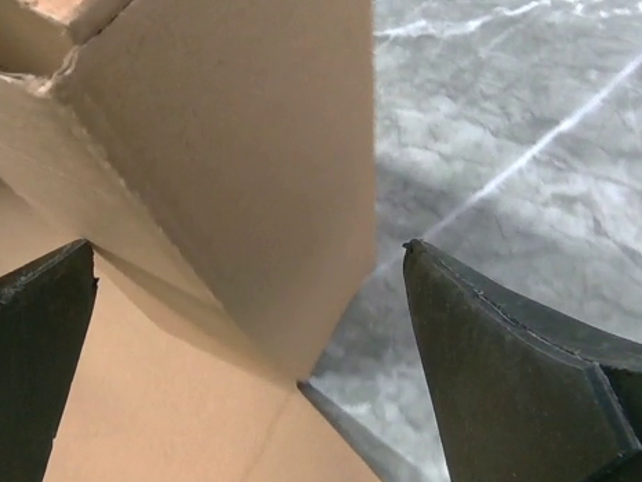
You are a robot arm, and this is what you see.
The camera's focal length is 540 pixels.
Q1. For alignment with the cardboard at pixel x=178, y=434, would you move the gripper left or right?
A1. left

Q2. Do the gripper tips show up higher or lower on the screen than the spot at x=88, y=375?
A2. higher

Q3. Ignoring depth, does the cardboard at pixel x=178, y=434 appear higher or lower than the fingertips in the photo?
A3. lower

